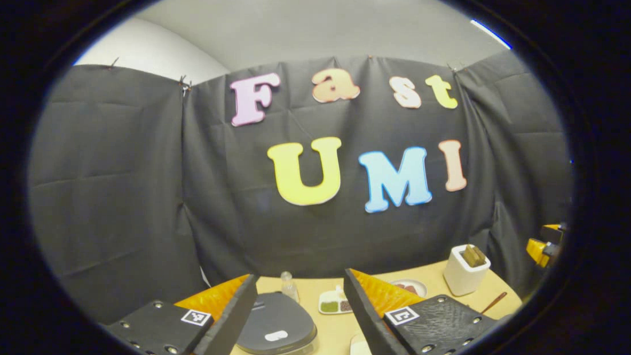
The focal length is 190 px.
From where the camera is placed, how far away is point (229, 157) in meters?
0.88

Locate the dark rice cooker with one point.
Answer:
(276, 329)

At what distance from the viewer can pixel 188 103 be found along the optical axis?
0.88 m

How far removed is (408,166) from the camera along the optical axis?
0.86 m

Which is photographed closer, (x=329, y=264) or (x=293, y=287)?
(x=293, y=287)

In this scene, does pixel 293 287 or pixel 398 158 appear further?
pixel 398 158

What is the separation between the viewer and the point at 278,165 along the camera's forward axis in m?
0.87

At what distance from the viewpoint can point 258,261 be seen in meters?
0.87

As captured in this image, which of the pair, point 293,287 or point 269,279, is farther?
point 269,279

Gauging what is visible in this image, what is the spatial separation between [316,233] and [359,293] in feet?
2.64

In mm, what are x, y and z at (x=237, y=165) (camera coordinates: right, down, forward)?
(-395, -73, 875)

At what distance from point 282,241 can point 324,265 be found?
0.894 ft

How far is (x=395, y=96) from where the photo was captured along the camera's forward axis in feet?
2.80

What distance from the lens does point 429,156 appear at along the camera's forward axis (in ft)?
2.81

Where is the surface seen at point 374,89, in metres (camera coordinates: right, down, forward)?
(0.329, -0.542, 0.852)

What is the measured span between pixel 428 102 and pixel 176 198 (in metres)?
1.56

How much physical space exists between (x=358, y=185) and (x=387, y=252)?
1.486 feet

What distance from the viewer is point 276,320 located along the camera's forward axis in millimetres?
376
